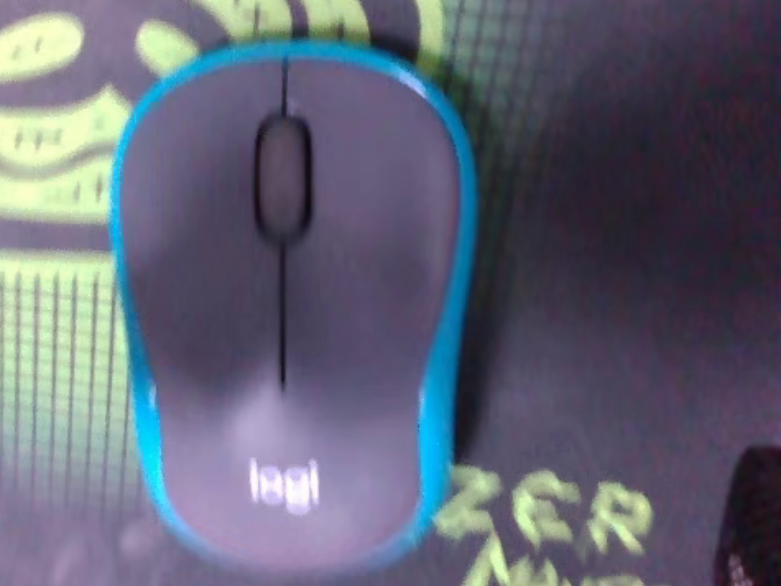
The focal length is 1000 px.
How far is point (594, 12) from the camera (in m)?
0.16
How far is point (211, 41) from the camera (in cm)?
16.7
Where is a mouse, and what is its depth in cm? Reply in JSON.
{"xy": [293, 191], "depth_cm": 14.7}
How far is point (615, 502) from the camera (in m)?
0.19
